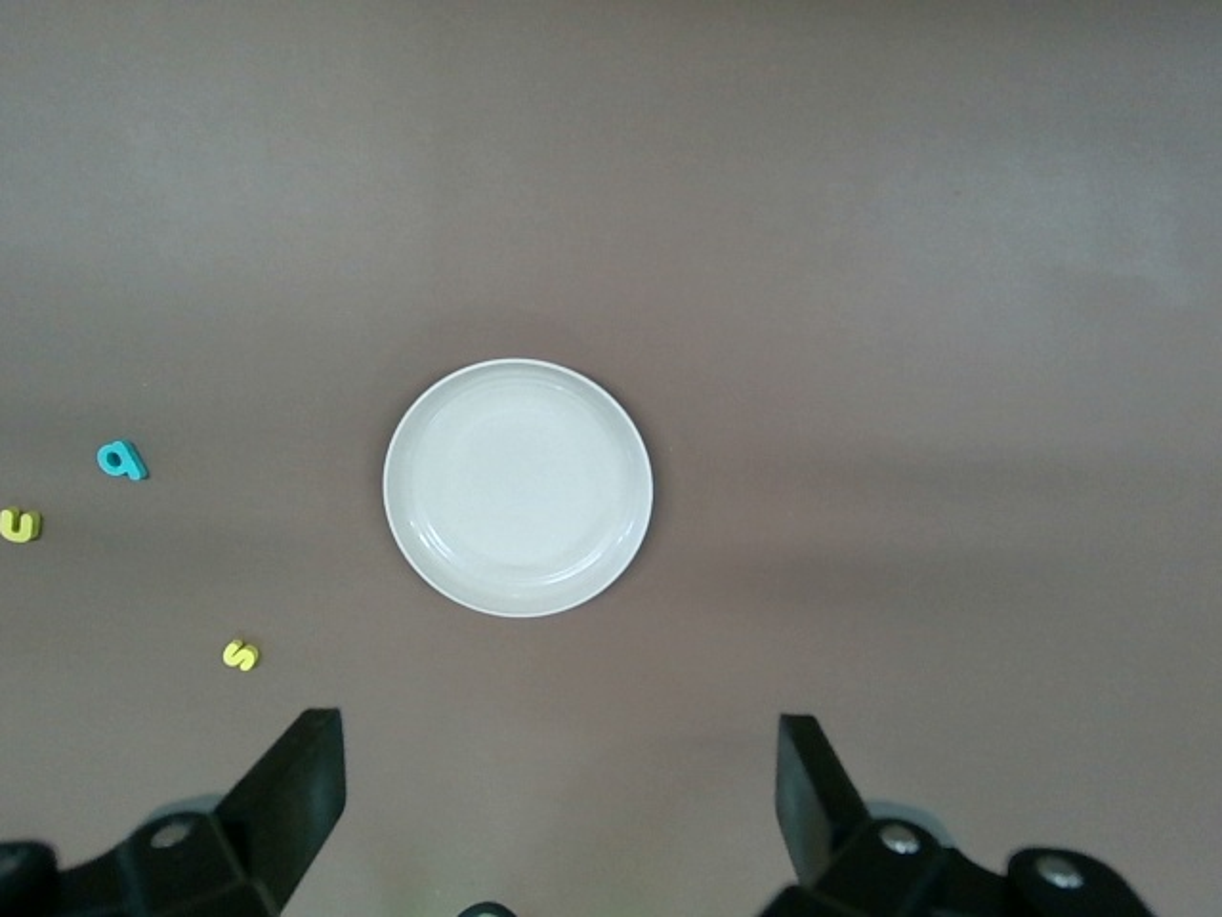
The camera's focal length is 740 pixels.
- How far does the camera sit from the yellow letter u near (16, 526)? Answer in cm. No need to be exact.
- About 56 centimeters
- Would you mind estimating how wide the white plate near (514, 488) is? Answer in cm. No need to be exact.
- About 20 centimeters
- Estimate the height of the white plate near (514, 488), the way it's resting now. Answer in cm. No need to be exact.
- About 2 centimeters
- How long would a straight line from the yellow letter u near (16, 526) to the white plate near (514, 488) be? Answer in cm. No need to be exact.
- About 38 centimeters
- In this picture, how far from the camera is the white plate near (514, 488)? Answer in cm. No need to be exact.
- About 57 centimeters
